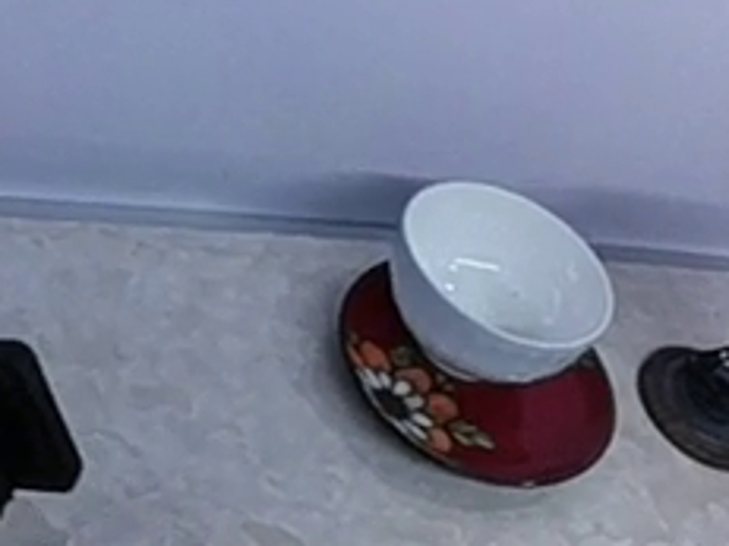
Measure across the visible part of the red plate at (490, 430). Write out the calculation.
Actual size ≈ 15.1 cm
Edge pixels: (342, 337), (608, 445)
Size in the image = sqrt((608 - 342)^2 + (445 - 337)^2) = 287 px
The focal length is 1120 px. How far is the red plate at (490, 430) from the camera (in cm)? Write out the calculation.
Distance = focal length * actual size / size in the image = 1120 * 15.1 / 287 = 58.9 cm
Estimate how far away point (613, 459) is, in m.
0.60
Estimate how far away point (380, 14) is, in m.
0.58
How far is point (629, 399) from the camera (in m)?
0.64
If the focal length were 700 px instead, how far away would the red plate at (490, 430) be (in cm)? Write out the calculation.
Distance = focal length * actual size / size in the image = 700 * 15.1 / 287 = 36.8 cm
